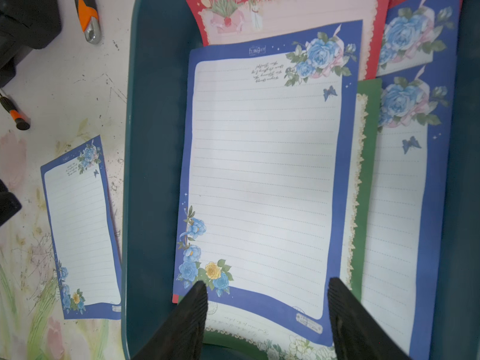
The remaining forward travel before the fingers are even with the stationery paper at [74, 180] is 219mm.
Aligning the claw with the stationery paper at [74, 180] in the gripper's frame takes 306mm to the left and 62mm down.
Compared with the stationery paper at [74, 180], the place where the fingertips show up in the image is lower.
